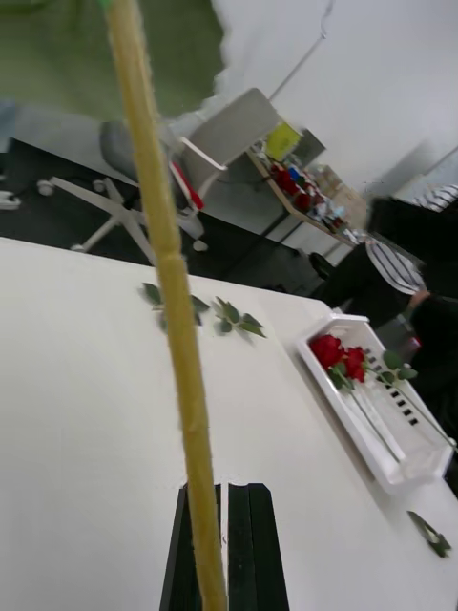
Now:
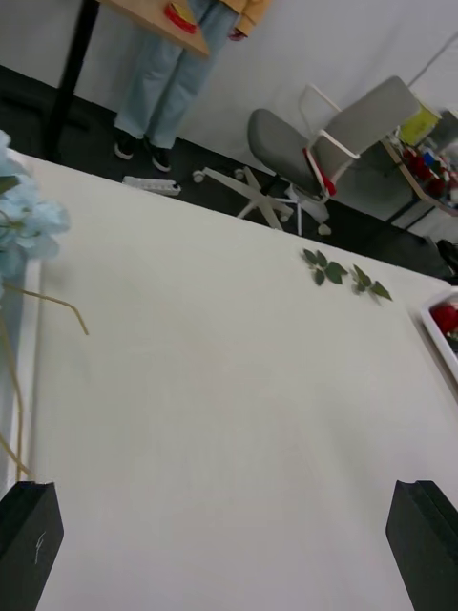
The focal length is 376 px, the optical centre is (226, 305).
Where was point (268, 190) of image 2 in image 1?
[132, 204]
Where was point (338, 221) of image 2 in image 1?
[213, 236]
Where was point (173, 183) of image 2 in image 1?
[8, 195]
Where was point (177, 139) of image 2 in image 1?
[17, 143]
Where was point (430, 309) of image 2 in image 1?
[309, 342]
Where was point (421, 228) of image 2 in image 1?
[293, 241]
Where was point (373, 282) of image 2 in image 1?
[242, 315]
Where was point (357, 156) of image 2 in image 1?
[223, 167]
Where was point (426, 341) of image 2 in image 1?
[307, 379]
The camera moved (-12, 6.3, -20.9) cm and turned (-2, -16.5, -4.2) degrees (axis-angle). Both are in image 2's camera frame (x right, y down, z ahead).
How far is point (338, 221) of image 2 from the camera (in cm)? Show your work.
Same point in image 1: (213, 236)
Lens distortion: small
Corrected for the turn = (213, 236) rotated by (2, 16.5, 4.2) degrees = (330, 223)
Shift in x = 330 - 338 = -8 px, too small to triangulate
Depth ≈ 300.4 cm
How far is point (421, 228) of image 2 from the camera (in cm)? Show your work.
Same point in image 1: (293, 241)
Lens distortion: small
Corrected for the turn = (293, 241) rotated by (2, 16.5, 4.2) degrees = (421, 230)
Shift in y = 230 - 228 = 2 px, too small to triangulate
Depth ≈ 392.6 cm
